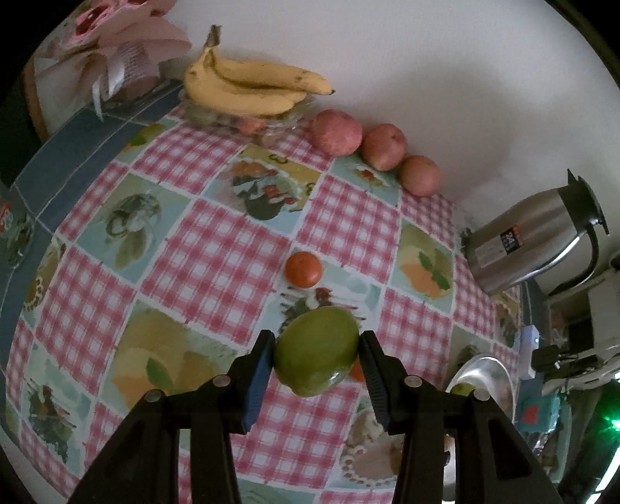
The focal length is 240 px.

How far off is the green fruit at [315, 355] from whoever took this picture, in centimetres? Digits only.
10.0
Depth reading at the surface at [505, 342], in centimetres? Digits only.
32.6
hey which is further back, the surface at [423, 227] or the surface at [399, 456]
surface at [423, 227]
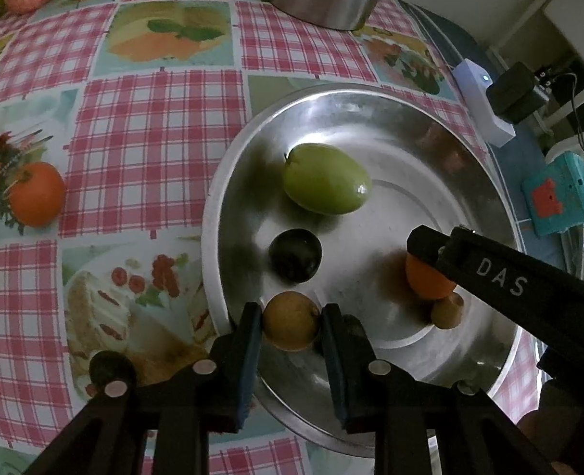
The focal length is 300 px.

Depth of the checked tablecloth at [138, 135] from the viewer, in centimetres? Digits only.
16.0
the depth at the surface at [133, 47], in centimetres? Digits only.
17.6
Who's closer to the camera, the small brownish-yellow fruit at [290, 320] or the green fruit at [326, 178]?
small brownish-yellow fruit
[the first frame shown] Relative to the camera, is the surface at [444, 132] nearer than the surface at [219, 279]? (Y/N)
N.
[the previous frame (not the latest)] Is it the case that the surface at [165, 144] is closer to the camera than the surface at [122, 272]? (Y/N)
N.
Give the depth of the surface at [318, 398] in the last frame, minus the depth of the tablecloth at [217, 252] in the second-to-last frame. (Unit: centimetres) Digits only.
-9.2
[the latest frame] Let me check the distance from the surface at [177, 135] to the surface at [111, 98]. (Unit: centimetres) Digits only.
6.3
